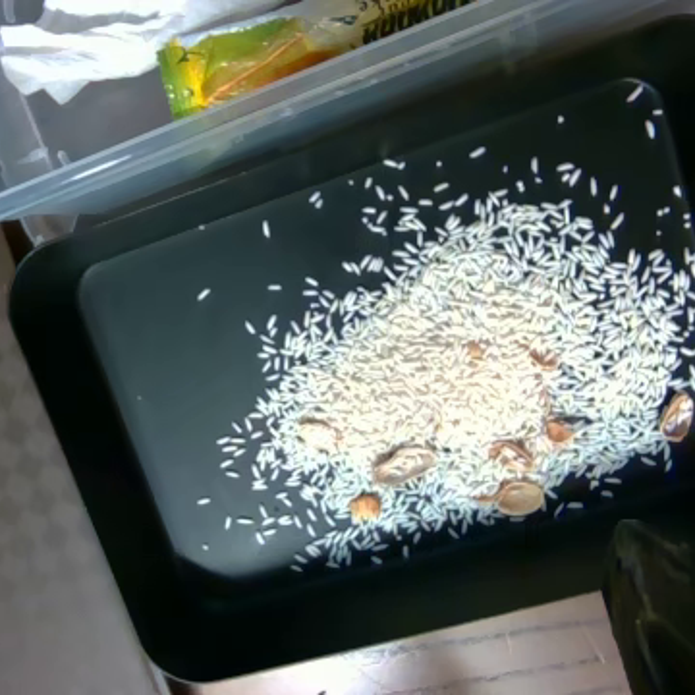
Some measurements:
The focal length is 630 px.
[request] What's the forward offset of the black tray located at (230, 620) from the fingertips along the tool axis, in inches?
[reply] 5.3
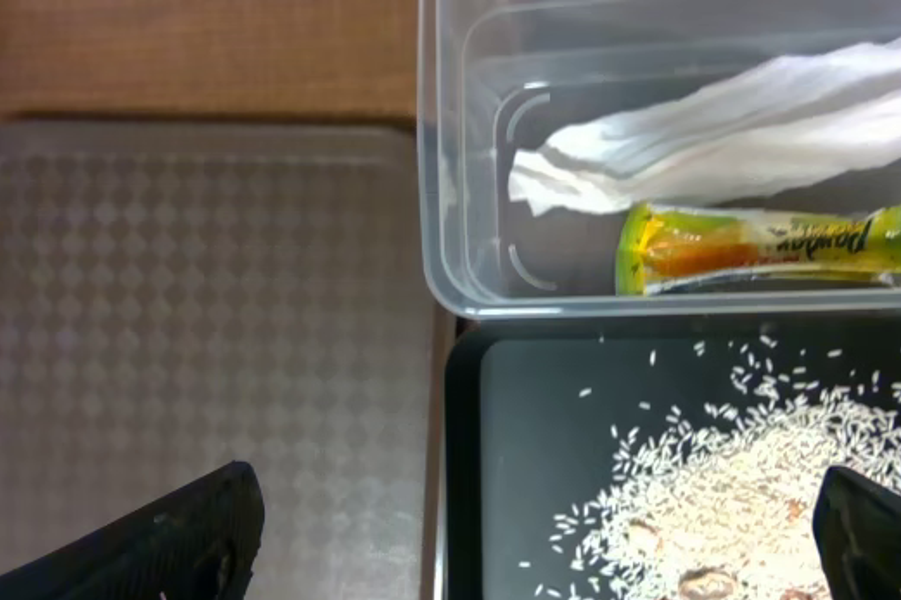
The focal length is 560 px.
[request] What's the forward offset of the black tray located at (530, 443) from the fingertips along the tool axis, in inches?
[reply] 6.3
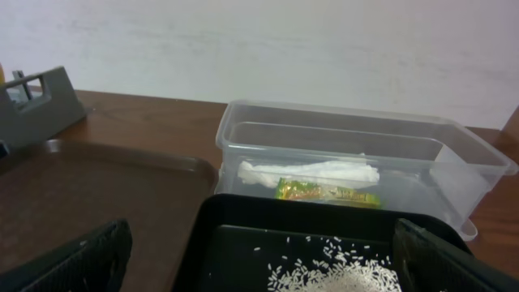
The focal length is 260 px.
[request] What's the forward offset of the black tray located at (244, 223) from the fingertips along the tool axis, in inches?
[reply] 6.6
